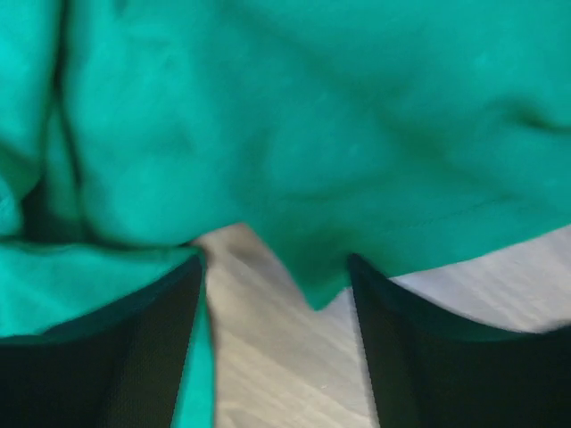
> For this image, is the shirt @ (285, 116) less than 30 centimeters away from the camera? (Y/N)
Y
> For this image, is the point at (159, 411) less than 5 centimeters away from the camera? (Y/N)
N
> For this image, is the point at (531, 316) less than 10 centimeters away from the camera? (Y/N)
N
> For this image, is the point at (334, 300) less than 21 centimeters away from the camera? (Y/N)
Y
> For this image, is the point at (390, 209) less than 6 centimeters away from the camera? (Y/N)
N
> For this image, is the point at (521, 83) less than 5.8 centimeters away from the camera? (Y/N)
N
